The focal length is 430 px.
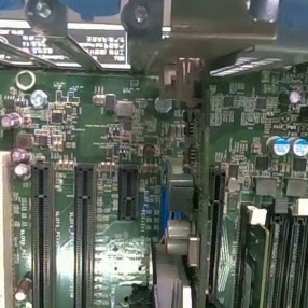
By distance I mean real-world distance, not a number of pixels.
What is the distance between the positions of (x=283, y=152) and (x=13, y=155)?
12.7 cm

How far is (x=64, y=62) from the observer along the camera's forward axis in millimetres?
190

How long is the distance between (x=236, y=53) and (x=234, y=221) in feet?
0.403

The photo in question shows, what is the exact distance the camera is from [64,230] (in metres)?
0.208

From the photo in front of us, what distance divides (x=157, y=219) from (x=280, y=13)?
140 mm

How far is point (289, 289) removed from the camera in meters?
0.214

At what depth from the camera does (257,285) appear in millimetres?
197

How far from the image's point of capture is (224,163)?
0.681 feet

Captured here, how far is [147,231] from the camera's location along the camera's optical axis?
210 millimetres

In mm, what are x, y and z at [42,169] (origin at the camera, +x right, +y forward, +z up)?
(-53, 201, -8)

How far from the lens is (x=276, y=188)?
208 millimetres

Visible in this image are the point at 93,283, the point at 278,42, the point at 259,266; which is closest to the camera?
the point at 278,42

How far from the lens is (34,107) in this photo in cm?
20.1

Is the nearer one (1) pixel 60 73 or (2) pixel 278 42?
(2) pixel 278 42

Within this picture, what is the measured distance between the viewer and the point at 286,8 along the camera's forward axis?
84 mm

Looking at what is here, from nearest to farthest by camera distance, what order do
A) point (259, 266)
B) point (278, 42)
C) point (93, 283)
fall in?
1. point (278, 42)
2. point (259, 266)
3. point (93, 283)

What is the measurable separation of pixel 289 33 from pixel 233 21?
1.3 cm

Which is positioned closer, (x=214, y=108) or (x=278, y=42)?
(x=278, y=42)

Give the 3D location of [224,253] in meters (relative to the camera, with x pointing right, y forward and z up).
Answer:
(0.035, 0.211, -0.050)

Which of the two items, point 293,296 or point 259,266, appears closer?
point 259,266

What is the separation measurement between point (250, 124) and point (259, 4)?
0.120 m

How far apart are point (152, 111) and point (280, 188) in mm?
74

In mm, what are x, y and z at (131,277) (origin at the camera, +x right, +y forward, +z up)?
(-12, 212, -62)
